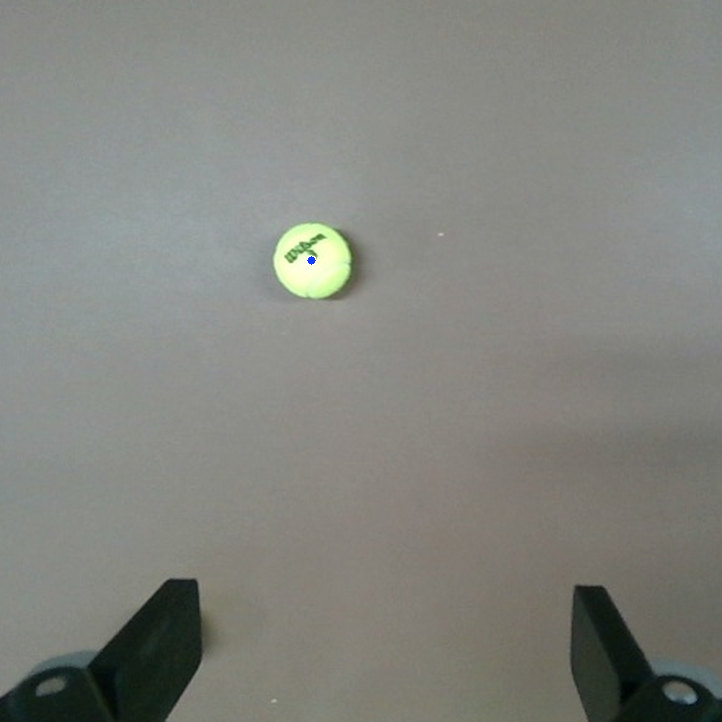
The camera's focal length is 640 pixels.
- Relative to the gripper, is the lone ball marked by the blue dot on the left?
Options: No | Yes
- Yes
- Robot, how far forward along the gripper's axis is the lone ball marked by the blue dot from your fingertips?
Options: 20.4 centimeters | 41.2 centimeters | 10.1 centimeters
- 41.2 centimeters
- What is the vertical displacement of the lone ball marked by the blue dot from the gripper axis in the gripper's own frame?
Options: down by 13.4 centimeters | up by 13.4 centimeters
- up by 13.4 centimeters
